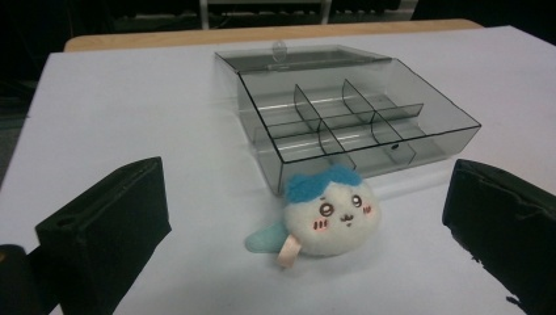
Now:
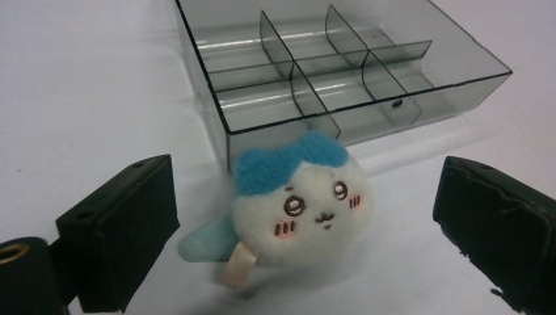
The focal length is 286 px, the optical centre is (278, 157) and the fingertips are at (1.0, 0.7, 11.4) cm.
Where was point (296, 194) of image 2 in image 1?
[328, 202]
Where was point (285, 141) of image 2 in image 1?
[318, 170]
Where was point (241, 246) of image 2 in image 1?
[291, 237]
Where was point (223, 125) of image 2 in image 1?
[279, 157]
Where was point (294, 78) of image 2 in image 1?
[321, 130]
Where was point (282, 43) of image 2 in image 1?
[311, 106]
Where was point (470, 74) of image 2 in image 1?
[453, 127]
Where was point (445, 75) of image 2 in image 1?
[436, 128]
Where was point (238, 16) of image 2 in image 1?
[277, 87]
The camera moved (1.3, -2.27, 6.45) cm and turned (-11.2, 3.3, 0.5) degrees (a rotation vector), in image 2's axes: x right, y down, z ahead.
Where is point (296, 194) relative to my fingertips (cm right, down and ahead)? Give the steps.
In image 1: (328, 202)
Lens distortion: small
Corrected for the turn = (328, 202) rotated by (11.2, -3.3, -0.5) degrees = (311, 145)
Shift in y = 145 - 194 = -49 px
Pixels from centre = 145 - 157 = -12 px
Depth = (focal length · move down - pixels from centre · move ahead) / shift = (286 · (-2.27) - (-12) · 6.45) / (-49) = (-649.22 - (-77.4)) / (-49) = -571.82 / (-49) = 11.7 cm
Right of the camera = (x - centre x) · depth / focal length = (296 - 278) · 11.7 / 286 = 0.7 cm
Down from the camera = (y - centre y) · depth / focal length = (194 - 157) · 11.7 / 286 = 1.5 cm
From the fingertips = (right, down, depth) - fingertips = (0.7, 1.5, 11.7) - (1.0, 0.7, 11.4) = (-0.3, 0.8, 0.3) cm
Is that point where the fingertips would close? yes
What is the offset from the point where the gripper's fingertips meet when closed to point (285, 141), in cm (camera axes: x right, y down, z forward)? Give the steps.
In image 1: (318, 170)
Lens distortion: small
Corrected for the turn = (318, 170) rotated by (11.2, -3.3, -0.5) degrees = (301, 114)
Shift in y = 114 - 141 = -27 px
Pixels from centre = 114 - 157 = -43 px
Depth = (focal length · move down - pixels from centre · move ahead) / shift = (286 · (-2.27) - (-43) · 6.45) / (-27) = (-649.22 - (-277.35)) / (-27) = -371.87 / (-27) = 13.8 cm
Right of the camera = (x - centre x) · depth / focal length = (285 - 278) · 13.8 / 286 = 0.3 cm
Down from the camera = (y - centre y) · depth / focal length = (141 - 157) · 13.8 / 286 = -0.8 cm
From the fingertips = (right, down, depth) - fingertips = (0.3, -0.8, 13.8) - (1.0, 0.7, 11.4) = (-0.7, -1.5, 2.4) cm
Is that point where the fingertips would close? no
